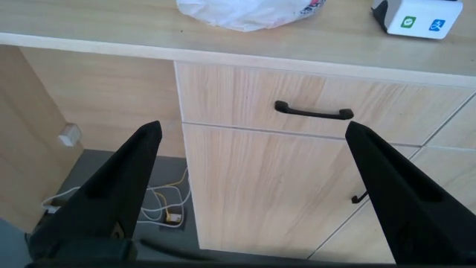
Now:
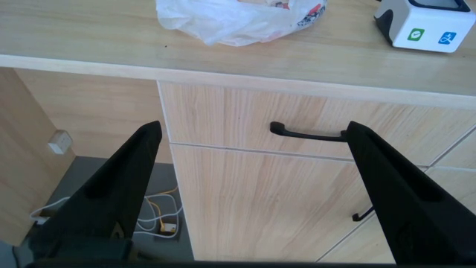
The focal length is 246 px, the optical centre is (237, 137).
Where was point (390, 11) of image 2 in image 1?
[385, 2]
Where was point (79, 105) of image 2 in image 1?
[90, 98]
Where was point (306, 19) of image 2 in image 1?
[308, 9]
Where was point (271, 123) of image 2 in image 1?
[276, 102]
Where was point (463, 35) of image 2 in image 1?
[451, 22]
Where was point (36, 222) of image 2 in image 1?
[47, 211]
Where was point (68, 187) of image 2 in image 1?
[77, 179]
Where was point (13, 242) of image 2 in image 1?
[26, 229]
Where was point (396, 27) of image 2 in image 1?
[390, 16]
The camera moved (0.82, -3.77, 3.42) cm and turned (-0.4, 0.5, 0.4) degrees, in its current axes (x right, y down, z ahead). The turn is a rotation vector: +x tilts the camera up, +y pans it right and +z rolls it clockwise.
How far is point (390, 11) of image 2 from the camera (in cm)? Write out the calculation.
Same point in image 1: (385, 2)
Lens distortion: small
Corrected for the turn = (385, 2) rotated by (0.4, -0.5, -0.4) degrees = (382, -1)
Disparity in y = -1 - 11 = -12 px
Pixels from centre = -1 - 137 = -138 px
Depth = (focal length * move down - pixels from centre * move ahead) / disparity = (246 * (-3.77) - (-138) * 3.42) / (-12) = (-927.42 - (-471.96)) / (-12) = -455.46 / (-12) = 38.0 cm
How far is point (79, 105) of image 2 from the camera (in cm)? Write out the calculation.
Same point in image 1: (90, 98)
Lens distortion: small
Corrected for the turn = (90, 98) rotated by (0.4, -0.5, -0.4) degrees = (87, 97)
Disparity in x = 87 - 79 = 8 px, too small to triangulate
Estimated depth: about 101.6 cm
